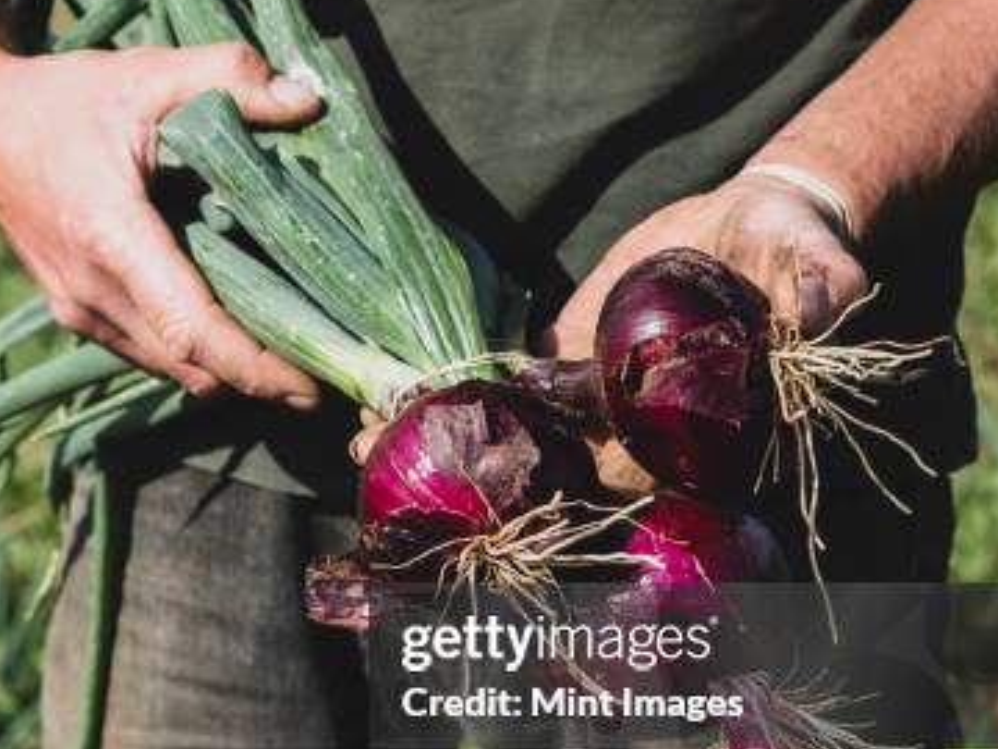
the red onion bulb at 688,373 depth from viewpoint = 82.8 cm
